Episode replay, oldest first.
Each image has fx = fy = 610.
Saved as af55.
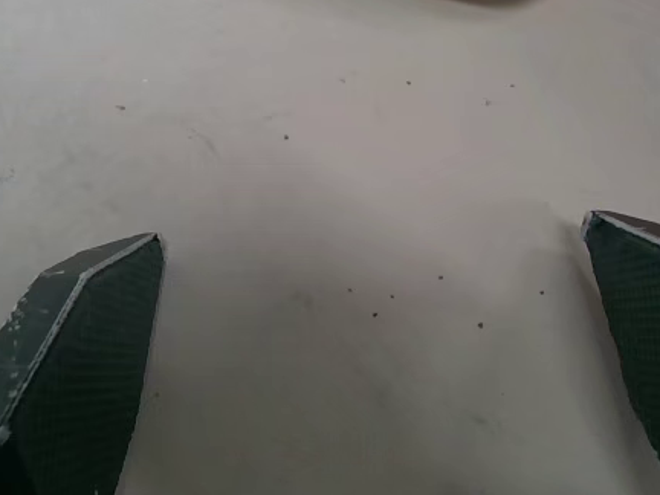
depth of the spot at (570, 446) It's 9.1 centimetres away.
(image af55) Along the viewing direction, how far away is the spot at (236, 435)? Depth: 9.1 centimetres.
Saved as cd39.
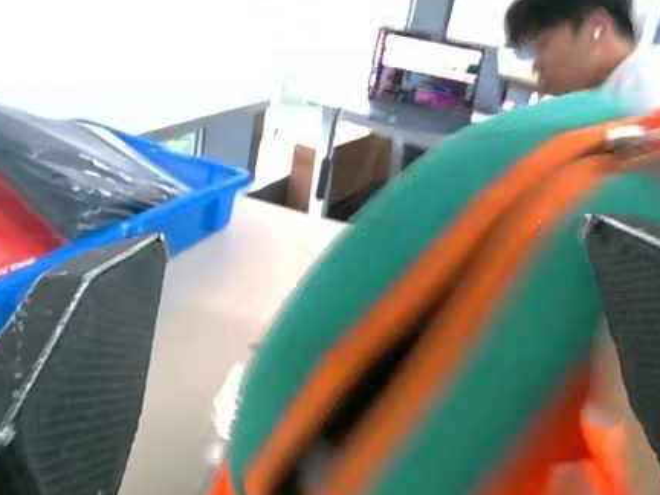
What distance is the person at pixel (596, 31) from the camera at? The camera is 112.8 centimetres from the person at pixel (596, 31).
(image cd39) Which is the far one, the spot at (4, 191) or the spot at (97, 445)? The more distant is the spot at (4, 191).
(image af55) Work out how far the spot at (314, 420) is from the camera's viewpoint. Estimated at 9.2 centimetres.
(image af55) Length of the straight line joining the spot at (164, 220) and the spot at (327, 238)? I get 3.1 centimetres.
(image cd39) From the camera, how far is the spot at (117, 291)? The spot at (117, 291) sits about 7.9 centimetres away.
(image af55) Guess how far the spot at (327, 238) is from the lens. The depth is 10.9 centimetres.
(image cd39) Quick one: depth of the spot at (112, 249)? Close to 8.7 centimetres.
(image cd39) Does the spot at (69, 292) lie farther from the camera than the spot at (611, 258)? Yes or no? no
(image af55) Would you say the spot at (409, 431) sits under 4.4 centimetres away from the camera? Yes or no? no
